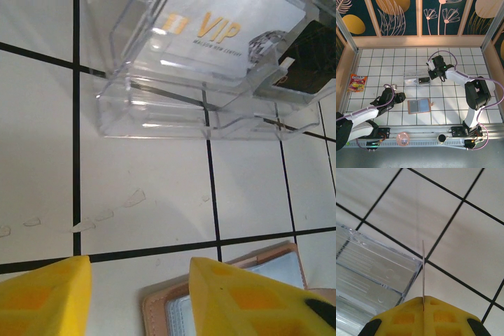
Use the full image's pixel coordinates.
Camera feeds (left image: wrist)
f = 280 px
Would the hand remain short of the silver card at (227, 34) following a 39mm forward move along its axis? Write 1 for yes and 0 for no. 1
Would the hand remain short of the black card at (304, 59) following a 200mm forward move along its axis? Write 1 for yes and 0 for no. 0
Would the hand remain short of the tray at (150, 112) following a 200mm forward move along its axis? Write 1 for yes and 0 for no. 0
